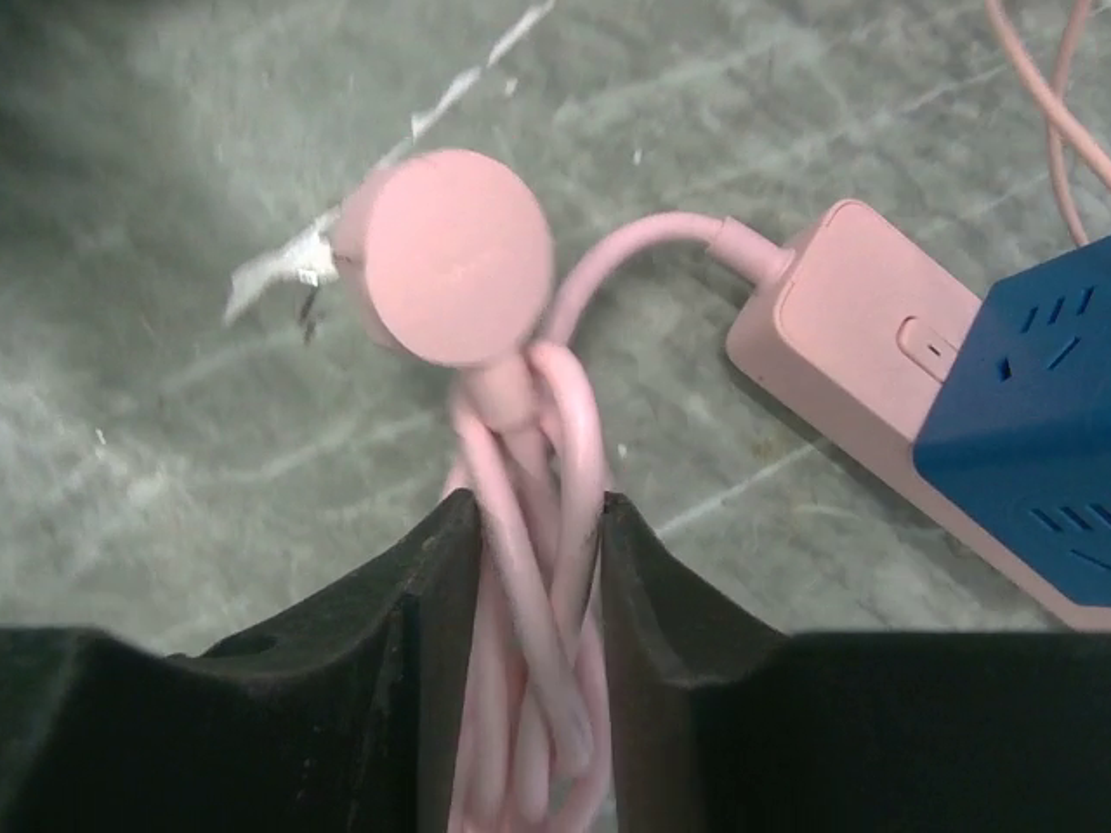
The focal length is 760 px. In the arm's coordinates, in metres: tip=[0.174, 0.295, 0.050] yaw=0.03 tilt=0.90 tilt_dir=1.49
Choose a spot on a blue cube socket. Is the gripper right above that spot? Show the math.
Blue cube socket: pixel (1103, 441)
Going straight down, the gripper lands at: (538, 507)
Offset right in the picture ≈ 0.093 m
Offset up in the picture ≈ 0.013 m
Picture right, in the arm's axes = (cos(yaw), sin(yaw)) = (cos(0.03), sin(0.03)) = (1.000, 0.030)
Picture up, in the arm's axes = (-sin(yaw), cos(yaw)) = (-0.030, 1.000)
Move = offset right × picture right + offset up × picture up = 0.093 × (1.000, 0.030) + 0.013 × (-0.030, 1.000) = (0.093, 0.016) m
New position = tip + move = (0.174, 0.295) + (0.093, 0.016) = (0.267, 0.311) m
Distance to move = √(0.093² + 0.016²) = 0.094 m
Lined up (within 0.02 m)? 0.094 ≥ 0.02, so no
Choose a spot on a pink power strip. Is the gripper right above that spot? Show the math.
Pink power strip: pixel (848, 334)
Going straight down, the gripper lands at: (538, 507)
Offset right in the picture ≈ 0.072 m
Offset up in the picture ≈ 0.037 m
Picture right, in the arm's axes = (cos(yaw), sin(yaw)) = (cos(0.03), sin(0.03)) = (1.000, 0.030)
Picture up, in the arm's axes = (-sin(yaw), cos(yaw)) = (-0.030, 1.000)
Move = offset right × picture right + offset up × picture up = 0.072 × (1.000, 0.030) + 0.037 × (-0.030, 1.000) = (0.071, 0.039) m
New position = tip + move = (0.174, 0.295) + (0.071, 0.039) = (0.245, 0.334) m
Distance to move = √(0.071² + 0.039²) = 0.081 m
Lined up (within 0.02 m)? 0.081 ≥ 0.02, so no
